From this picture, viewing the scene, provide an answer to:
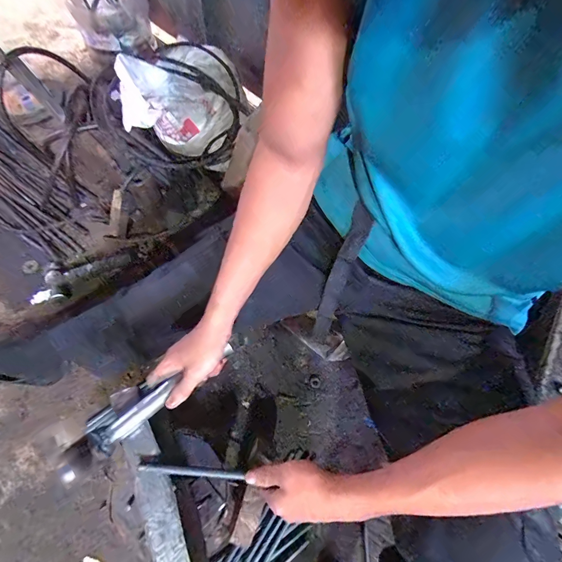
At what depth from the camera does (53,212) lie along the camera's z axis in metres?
1.043

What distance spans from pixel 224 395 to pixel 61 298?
19.87 inches

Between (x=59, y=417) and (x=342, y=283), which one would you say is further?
(x=59, y=417)

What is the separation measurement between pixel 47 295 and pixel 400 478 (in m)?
0.965

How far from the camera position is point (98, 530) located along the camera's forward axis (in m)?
0.699

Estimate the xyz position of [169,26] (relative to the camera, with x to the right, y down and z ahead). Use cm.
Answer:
(-37.2, -85.2, 108.4)

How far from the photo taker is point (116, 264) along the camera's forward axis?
927 millimetres

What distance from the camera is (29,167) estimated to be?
110.4cm

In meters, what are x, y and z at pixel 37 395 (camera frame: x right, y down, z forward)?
(-0.588, 0.277, 0.782)

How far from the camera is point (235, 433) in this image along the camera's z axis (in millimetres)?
783

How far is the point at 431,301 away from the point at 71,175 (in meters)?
1.105

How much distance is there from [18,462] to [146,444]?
0.540 meters

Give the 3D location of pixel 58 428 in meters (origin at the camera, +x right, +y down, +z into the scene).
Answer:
(-0.520, 0.346, 0.759)

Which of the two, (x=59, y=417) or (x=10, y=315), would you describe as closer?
(x=59, y=417)

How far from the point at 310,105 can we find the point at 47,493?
0.932 m

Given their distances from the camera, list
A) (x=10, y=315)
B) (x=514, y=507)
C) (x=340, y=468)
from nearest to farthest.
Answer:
(x=514, y=507)
(x=340, y=468)
(x=10, y=315)

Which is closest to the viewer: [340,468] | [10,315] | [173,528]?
[173,528]

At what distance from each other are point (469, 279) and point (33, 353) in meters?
0.927

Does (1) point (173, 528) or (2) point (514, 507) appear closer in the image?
(2) point (514, 507)

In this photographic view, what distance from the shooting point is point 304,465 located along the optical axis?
40.6cm

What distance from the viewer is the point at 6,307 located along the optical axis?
35.68 inches

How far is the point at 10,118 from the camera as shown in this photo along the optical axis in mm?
1105

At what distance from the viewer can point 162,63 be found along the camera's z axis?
0.903m
